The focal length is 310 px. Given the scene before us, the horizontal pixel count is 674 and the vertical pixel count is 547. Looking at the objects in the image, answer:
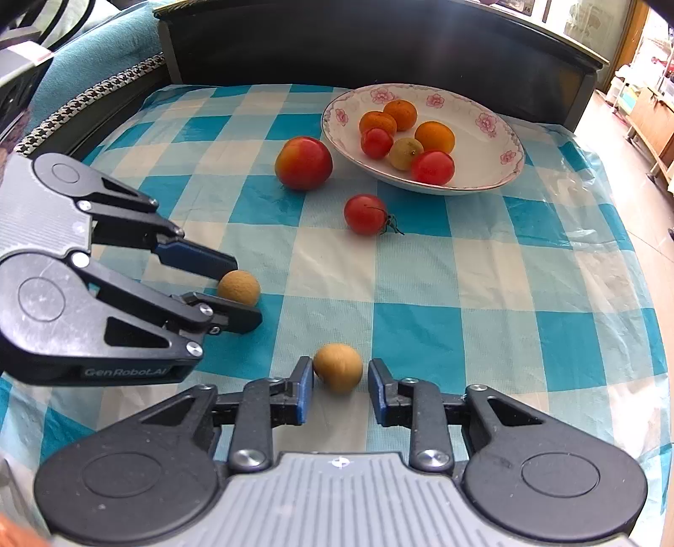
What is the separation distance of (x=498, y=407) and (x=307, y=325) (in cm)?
12.2

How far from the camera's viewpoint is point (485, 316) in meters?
0.18

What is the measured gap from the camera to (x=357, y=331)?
0.18 m

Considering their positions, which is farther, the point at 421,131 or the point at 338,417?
the point at 421,131

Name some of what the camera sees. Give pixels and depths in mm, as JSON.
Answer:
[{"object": "black backrest", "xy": [379, 46], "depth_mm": 279}]

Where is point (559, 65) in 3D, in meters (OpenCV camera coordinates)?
(0.249, -0.258, 0.219)

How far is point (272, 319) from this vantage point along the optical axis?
0.18 metres

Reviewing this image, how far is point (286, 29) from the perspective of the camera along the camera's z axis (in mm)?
279

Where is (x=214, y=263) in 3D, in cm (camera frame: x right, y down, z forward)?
(-7.2, -1.7, 17.0)

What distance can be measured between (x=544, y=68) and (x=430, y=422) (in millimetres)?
392

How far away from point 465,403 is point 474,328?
99 millimetres

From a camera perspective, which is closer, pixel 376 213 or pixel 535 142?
pixel 376 213

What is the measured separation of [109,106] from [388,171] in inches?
18.07

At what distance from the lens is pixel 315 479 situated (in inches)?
1.94

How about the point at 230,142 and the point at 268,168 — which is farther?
the point at 230,142

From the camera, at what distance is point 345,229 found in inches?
8.44

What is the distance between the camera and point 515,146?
222mm

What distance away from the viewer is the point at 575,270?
0.627 feet
